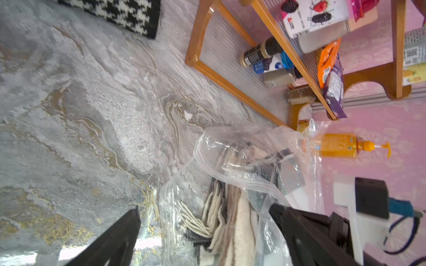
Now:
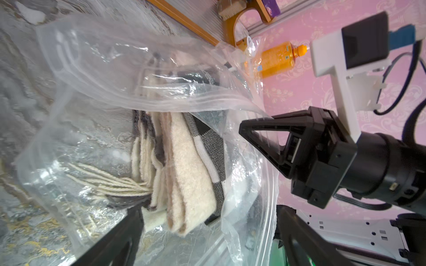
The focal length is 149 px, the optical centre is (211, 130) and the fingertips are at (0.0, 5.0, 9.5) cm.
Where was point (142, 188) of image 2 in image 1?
[206, 232]
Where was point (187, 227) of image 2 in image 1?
out of view
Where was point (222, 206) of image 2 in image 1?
out of view
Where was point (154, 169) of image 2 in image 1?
[218, 221]
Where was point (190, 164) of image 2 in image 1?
[245, 230]
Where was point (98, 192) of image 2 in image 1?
[184, 224]
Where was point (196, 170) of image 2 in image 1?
[247, 237]
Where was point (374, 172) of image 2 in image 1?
out of view
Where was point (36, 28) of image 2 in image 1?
[187, 123]
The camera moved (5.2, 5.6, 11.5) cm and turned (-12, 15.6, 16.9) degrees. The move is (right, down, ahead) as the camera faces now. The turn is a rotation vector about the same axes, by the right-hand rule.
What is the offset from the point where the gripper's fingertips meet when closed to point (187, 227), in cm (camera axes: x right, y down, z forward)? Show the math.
In image 1: out of view, so can't triangulate
Depth ≈ 20.1 cm
Right of the camera ≈ -3.2 cm
Down from the camera ≈ 12.2 cm
From the fingertips = (right, down, depth) − fingertips = (-3.2, 12.2, 20.1) − (0.0, 5.0, 9.5) = (-3.2, 7.2, 10.6) cm
Between the fingers? no
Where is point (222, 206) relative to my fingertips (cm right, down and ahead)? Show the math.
In image 1: out of view, so can't triangulate
Depth ≈ 24.7 cm
Right of the camera ≈ 1.8 cm
Down from the camera ≈ 11.7 cm
From the fingertips = (right, down, depth) − fingertips = (1.8, 11.7, 24.7) − (0.0, 5.0, 9.5) = (1.8, 6.7, 15.2) cm
Between the fingers? no
